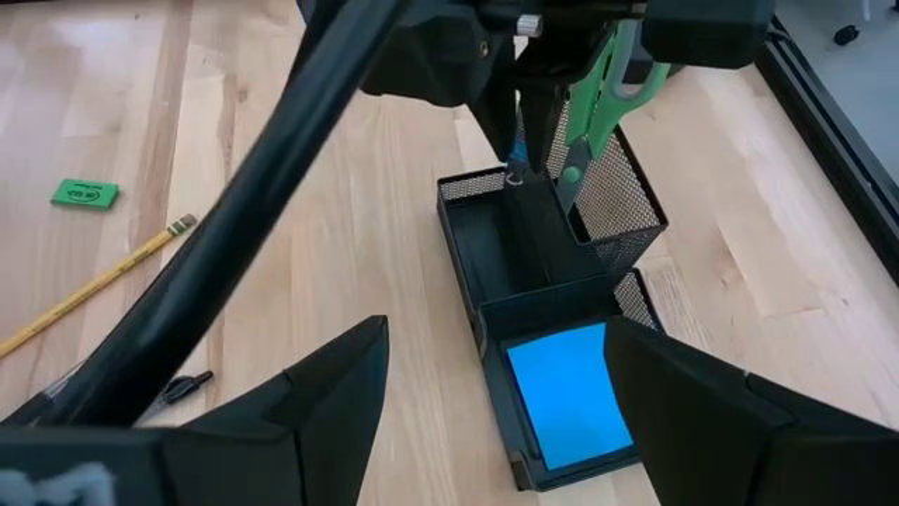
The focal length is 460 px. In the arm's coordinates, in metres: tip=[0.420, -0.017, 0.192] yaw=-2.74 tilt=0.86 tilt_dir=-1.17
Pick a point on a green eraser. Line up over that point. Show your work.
Green eraser: at (92, 194)
Spot straight below the gripper: (468, 435)
Offset right in the image ≈ -0.286 m
Offset up in the image ≈ 0.167 m
Image right, in the arm's axes = (cos(yaw), sin(yaw)) = (cos(-2.74), sin(-2.74)) = (-0.920, -0.391)
Image up, in the arm's axes = (-sin(yaw), cos(yaw)) = (0.391, -0.920)
Move = offset right * image right + offset up * image up = -0.286 * (-0.920, -0.391) + 0.167 * (0.391, -0.920) = (0.328, -0.042) m
Target = tip + move = (0.420, -0.017) + (0.328, -0.042) = (0.748, -0.059) m
Length of the move = sqrt(0.328^2 + (-0.042)^2) = 0.331 m
Lined up before moving (within 0.02 m)? 0.331 >= 0.02, so no
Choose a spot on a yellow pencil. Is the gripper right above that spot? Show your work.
Yellow pencil: at (176, 229)
Spot straight below the gripper: (468, 435)
Offset right in the image ≈ -0.215 m
Offset up in the image ≈ 0.139 m
Image right, in the arm's axes = (cos(yaw), sin(yaw)) = (cos(-2.74), sin(-2.74)) = (-0.920, -0.391)
Image up, in the arm's axes = (-sin(yaw), cos(yaw)) = (0.391, -0.920)
Move = offset right * image right + offset up * image up = -0.215 * (-0.920, -0.391) + 0.139 * (0.391, -0.920) = (0.252, -0.044) m
Target = tip + move = (0.420, -0.017) + (0.252, -0.044) = (0.672, -0.061) m
Length of the move = sqrt(0.252^2 + (-0.044)^2) = 0.256 m
Lined up (within 0.02 m)? 0.256 >= 0.02, so no
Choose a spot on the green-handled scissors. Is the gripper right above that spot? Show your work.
Green-handled scissors: at (600, 104)
Spot straight below the gripper: (468, 435)
Offset right in the image ≈ 0.074 m
Offset up in the image ≈ 0.164 m
Image right, in the arm's axes = (cos(yaw), sin(yaw)) = (cos(-2.74), sin(-2.74)) = (-0.920, -0.391)
Image up, in the arm's axes = (-sin(yaw), cos(yaw)) = (0.391, -0.920)
Move = offset right * image right + offset up * image up = 0.074 * (-0.920, -0.391) + 0.164 * (0.391, -0.920) = (-0.004, -0.180) m
Target = tip + move = (0.420, -0.017) + (-0.004, -0.180) = (0.416, -0.197) m
Length of the move = sqrt((-0.004)^2 + (-0.180)^2) = 0.180 m
Lined up (within 0.02 m)? 0.180 >= 0.02, so no
